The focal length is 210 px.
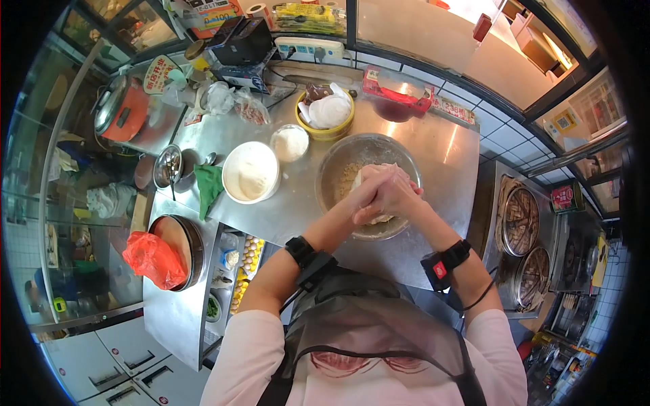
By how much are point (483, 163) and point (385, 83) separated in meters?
0.651

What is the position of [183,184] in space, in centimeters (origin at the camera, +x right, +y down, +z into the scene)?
(-54.0, -6.0, 70.1)

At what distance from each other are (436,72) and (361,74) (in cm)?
24.9

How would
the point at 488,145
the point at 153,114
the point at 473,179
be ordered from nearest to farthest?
the point at 473,179
the point at 488,145
the point at 153,114

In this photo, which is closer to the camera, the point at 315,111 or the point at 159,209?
the point at 315,111

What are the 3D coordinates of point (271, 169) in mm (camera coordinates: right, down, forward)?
(-146, -92, 625)

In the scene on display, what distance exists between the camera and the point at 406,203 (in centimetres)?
33.3

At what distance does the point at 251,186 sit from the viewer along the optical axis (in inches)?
24.73

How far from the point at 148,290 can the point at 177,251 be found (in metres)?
0.381

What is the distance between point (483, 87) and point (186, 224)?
1091 mm

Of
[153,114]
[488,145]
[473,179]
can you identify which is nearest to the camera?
[473,179]

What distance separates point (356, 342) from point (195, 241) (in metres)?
0.644

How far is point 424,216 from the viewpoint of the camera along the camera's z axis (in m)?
0.327

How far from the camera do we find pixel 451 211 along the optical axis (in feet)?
1.811

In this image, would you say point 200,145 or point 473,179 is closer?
point 473,179

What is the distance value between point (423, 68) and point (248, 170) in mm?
634

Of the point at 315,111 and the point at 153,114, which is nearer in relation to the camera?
the point at 315,111

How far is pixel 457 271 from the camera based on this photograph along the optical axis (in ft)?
0.944

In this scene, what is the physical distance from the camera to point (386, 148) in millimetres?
537

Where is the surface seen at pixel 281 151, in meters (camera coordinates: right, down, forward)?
(-0.116, -0.146, 0.624)

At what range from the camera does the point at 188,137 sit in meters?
0.706

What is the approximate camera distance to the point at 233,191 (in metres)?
0.573

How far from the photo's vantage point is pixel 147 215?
719 millimetres
